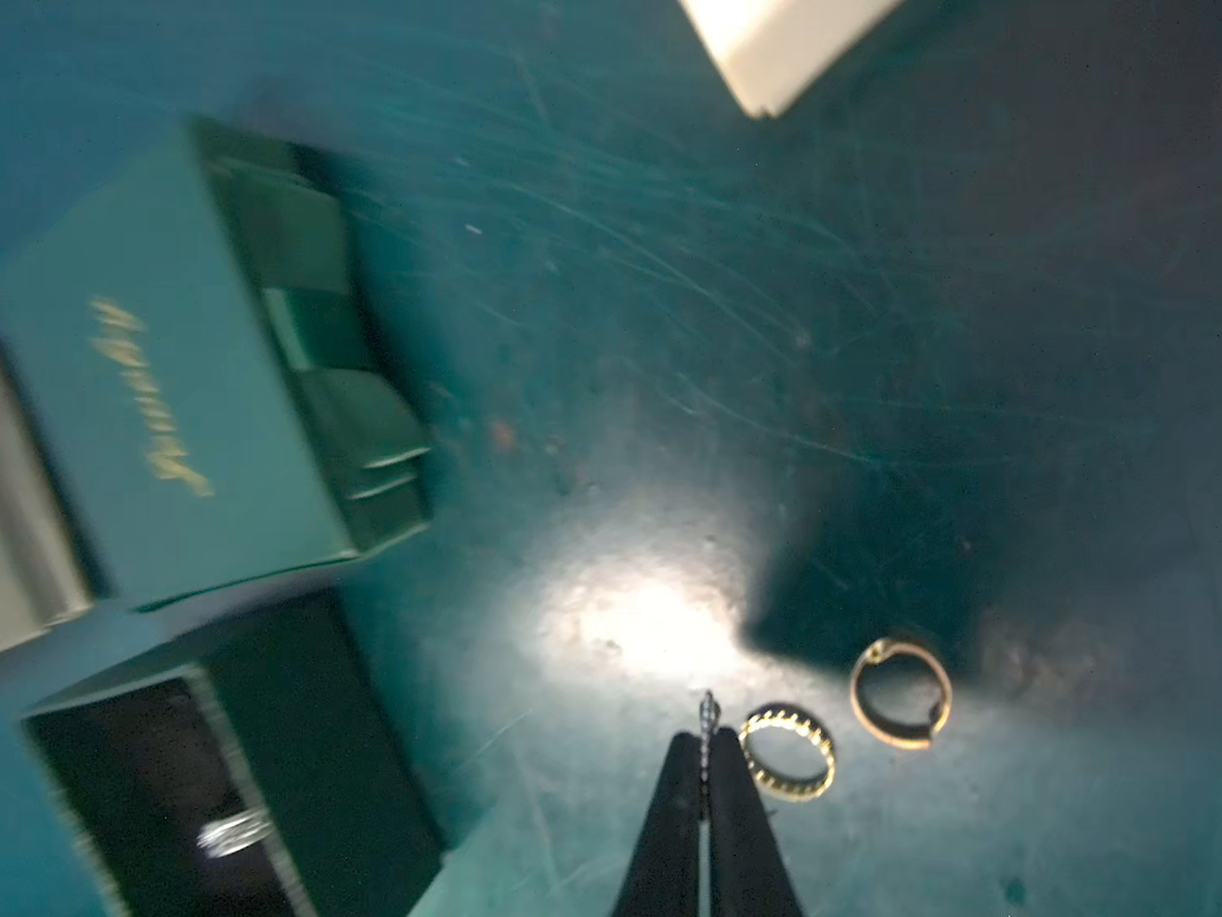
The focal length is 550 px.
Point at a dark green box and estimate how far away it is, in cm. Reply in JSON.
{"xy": [237, 720], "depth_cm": 12.1}
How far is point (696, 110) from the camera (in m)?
0.10
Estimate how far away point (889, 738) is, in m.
0.11
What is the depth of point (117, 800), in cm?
15.0
